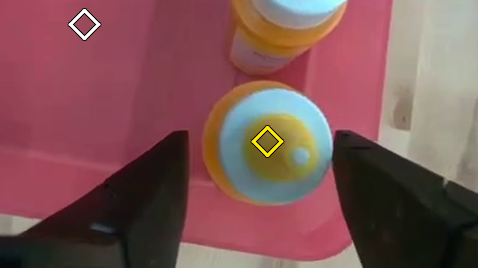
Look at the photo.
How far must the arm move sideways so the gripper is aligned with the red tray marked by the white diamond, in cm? left 7.9
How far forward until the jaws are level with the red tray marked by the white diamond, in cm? 9.2
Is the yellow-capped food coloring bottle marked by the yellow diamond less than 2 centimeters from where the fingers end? yes
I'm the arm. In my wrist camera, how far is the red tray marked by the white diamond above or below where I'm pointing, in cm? up 1.6
